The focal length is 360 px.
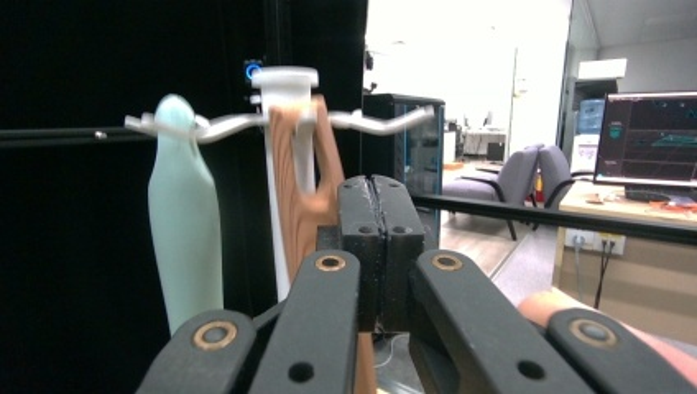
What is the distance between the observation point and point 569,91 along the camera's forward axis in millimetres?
4253

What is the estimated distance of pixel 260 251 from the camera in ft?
4.961

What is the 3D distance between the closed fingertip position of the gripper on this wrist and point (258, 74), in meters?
0.075

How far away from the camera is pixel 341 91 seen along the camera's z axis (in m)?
1.316

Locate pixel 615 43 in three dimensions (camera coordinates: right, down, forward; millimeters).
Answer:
(3154, -1808, 4172)

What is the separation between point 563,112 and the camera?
427.5 cm

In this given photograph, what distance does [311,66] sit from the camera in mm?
1352

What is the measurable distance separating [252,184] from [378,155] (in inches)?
20.94

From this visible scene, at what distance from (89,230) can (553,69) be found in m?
4.893

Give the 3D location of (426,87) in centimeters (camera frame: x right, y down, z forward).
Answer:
(114.8, -158.7, 519.0)

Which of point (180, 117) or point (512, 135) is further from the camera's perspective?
point (512, 135)

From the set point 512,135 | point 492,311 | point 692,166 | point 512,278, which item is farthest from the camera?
point 512,135

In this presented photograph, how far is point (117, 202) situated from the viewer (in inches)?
41.17

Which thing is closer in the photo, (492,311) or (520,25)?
(492,311)

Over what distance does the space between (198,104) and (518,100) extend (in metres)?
4.406

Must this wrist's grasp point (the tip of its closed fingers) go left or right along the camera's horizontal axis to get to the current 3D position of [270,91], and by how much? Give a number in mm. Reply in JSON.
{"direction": "left", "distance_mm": 39}

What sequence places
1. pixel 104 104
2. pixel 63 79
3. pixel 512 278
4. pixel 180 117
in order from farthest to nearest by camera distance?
pixel 512 278 > pixel 104 104 > pixel 63 79 > pixel 180 117

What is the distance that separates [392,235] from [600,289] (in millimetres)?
1527

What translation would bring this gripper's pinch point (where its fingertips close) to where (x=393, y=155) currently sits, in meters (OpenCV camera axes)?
(0.181, -0.178, 1.364)

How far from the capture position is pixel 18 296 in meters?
0.906

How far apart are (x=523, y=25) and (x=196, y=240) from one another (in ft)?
17.436

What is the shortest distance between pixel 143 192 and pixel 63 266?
284 mm

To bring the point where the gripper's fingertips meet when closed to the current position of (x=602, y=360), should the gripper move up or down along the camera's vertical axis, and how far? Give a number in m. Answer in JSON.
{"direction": "down", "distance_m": 0.016}

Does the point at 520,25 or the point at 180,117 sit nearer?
the point at 180,117

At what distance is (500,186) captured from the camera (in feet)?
9.643

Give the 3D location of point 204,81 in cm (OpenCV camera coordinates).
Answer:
(-49.4, -40.0, 123.0)

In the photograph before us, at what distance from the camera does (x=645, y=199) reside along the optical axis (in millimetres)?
1289
